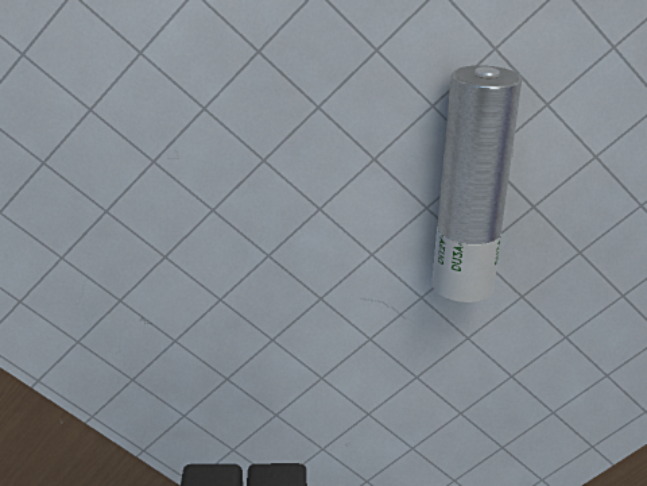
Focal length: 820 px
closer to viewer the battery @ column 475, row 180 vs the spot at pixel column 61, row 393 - The battery @ column 475, row 180.
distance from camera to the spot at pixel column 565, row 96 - 22.7 centimeters.
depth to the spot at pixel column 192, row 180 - 23.9 centimeters.
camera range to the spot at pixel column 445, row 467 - 29.5 centimeters.
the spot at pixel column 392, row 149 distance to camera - 23.5 centimeters.
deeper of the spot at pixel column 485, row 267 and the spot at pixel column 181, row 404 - The spot at pixel column 181, row 404.
